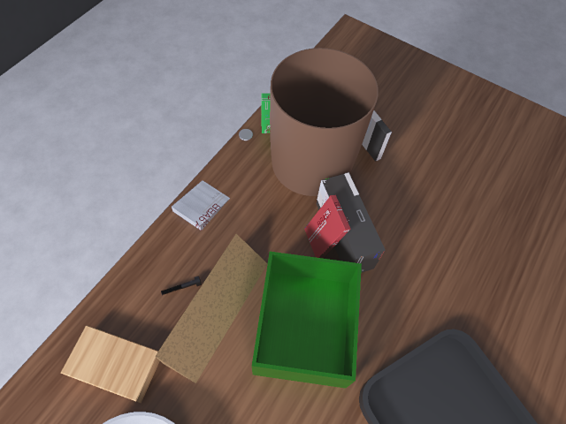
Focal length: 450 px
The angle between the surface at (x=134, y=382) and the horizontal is 0 degrees.
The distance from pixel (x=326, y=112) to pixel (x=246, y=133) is 11.1 centimetres.
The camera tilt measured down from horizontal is 62 degrees.
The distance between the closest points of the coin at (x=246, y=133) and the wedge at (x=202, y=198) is 8.1 centimetres.
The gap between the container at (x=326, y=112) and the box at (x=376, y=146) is 1.9 centimetres.
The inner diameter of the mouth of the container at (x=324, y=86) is 11.0 centimetres.
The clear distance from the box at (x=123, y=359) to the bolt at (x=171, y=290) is 5.7 centimetres.
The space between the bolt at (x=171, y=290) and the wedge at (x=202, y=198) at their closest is 5.9 centimetres.
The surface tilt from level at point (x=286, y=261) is 90 degrees.
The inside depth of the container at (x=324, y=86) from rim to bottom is 13.5 centimetres.
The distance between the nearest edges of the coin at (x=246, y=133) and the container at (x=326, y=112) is 3.5 centimetres.
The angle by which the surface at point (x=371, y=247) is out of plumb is 89 degrees.
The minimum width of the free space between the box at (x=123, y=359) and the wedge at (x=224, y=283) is 0.4 centimetres.
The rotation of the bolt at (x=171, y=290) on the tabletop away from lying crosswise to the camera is 20 degrees.
